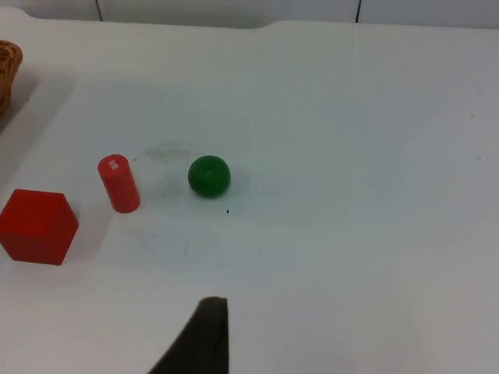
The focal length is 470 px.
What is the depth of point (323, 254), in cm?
46.1
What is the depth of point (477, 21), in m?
0.720
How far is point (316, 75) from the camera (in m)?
0.648
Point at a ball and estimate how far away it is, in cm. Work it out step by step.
Position in the image: (208, 177)
Edge pixels: (188, 176), (230, 176)
Span in the image = 230 − 188 = 42 px
True span ≈ 4.4 cm
Depth = focal length × true span / span in the image = 470 × 4.4 / 42 = 49.2 cm
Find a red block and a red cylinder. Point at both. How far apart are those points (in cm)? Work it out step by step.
Red block: pixel (39, 224), depth ≈ 42.5 cm
Red cylinder: pixel (113, 167), depth ≈ 45.4 cm
Difference in the image plane ≈ 7.7 cm
Depth difference = 45.4 − 42.5 = 2.9 cm
Distance = √(difference in the image plane² + depth difference²) = √(7.7² + 2.9²) = 8.2 cm
